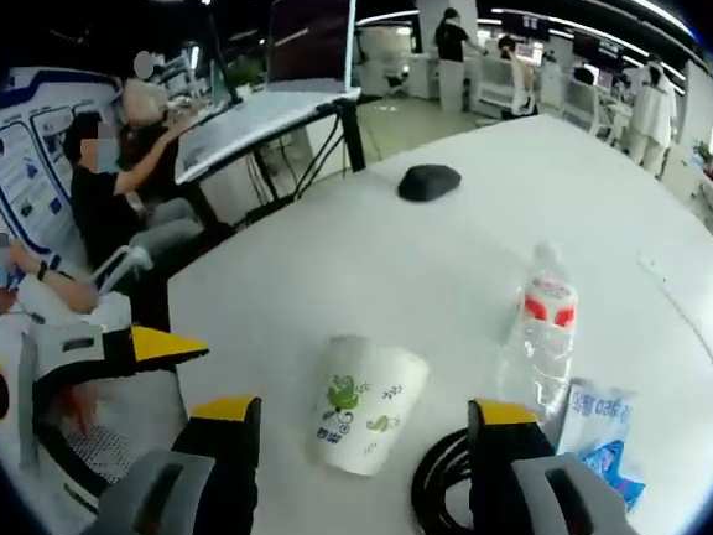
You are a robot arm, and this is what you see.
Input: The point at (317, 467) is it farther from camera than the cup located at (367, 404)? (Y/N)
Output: Y.
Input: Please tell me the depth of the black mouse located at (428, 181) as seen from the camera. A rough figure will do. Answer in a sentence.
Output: The range from the camera to the black mouse located at (428, 181) is 13 inches.
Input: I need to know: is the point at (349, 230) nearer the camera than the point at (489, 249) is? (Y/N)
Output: N.
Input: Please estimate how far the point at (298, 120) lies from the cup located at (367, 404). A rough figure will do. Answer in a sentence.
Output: The cup located at (367, 404) lies at a distance from the point at (298, 120) of about 12 inches.
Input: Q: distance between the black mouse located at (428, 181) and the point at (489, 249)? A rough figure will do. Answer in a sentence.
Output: Measured point to point, the black mouse located at (428, 181) and the point at (489, 249) are 5 inches apart.
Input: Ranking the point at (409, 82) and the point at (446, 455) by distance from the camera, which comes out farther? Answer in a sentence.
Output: Comparing how far the point at (409, 82) and the point at (446, 455) are from the camera, the farther is the point at (409, 82).
